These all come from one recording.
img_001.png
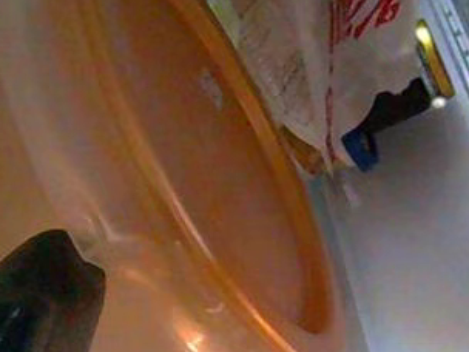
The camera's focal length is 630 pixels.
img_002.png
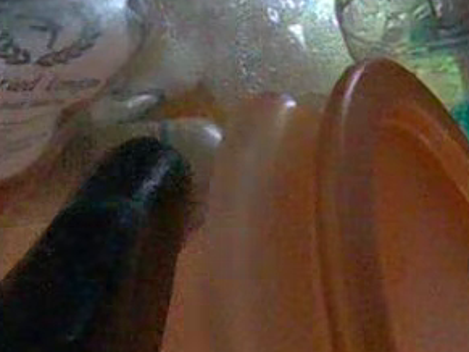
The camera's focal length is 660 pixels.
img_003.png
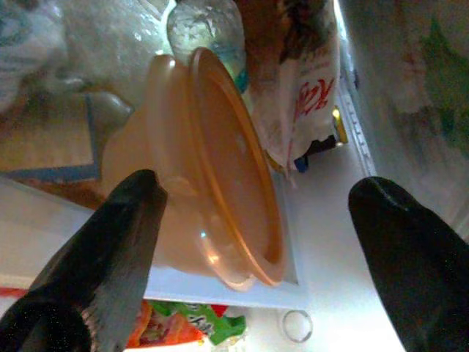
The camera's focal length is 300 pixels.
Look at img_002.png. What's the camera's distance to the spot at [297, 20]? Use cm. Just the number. 24.3
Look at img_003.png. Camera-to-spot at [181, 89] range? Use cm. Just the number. 12.2
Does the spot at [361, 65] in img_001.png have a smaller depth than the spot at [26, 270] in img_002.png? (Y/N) N
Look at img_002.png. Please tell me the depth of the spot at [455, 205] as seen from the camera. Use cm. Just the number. 17.3
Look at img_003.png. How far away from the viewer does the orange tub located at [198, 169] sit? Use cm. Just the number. 11.0
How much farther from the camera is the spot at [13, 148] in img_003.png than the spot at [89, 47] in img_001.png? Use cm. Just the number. 12.2
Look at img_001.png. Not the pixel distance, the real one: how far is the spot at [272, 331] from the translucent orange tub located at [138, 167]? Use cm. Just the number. 4.4
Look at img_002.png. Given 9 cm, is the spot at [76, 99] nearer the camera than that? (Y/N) N
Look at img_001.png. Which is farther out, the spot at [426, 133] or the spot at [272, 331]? spot at [426, 133]
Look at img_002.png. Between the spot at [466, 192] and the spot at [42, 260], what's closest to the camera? spot at [42, 260]
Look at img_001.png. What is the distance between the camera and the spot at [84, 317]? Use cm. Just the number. 8.6
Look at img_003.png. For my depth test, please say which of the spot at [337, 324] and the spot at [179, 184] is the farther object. spot at [337, 324]
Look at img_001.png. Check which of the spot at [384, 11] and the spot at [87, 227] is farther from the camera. spot at [384, 11]
